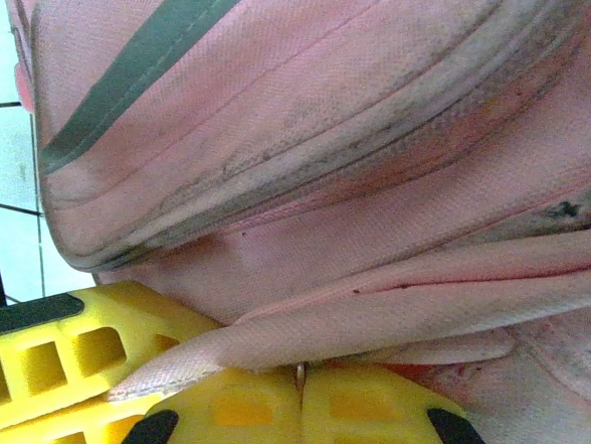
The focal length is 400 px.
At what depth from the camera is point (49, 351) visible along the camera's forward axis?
0.305ft

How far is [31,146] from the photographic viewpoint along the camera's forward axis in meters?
0.355

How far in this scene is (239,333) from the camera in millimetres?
79

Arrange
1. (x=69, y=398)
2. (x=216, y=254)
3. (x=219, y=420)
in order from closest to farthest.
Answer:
(x=219, y=420), (x=69, y=398), (x=216, y=254)

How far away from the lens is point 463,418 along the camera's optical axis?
0.061 m

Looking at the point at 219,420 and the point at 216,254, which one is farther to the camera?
the point at 216,254

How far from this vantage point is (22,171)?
0.370 m

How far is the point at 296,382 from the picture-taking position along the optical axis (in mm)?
73

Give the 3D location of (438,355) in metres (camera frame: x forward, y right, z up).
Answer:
(0.077, 0.028, -0.026)

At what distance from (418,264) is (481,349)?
0.021 metres

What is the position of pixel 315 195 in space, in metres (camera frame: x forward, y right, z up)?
(0.090, 0.004, 0.006)

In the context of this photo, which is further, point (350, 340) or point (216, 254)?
point (216, 254)

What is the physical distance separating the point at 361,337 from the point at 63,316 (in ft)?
0.230

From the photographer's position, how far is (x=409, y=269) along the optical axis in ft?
0.245

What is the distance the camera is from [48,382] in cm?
9.1

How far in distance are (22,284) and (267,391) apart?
1.408 feet

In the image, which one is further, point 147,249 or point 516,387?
point 147,249

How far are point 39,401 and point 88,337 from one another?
0.053 ft

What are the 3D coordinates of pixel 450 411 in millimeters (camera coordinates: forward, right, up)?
(62, 24, -30)

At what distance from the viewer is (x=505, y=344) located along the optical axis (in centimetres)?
7.5

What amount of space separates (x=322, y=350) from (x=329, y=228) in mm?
31

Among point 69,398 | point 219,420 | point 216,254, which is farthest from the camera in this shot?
point 216,254
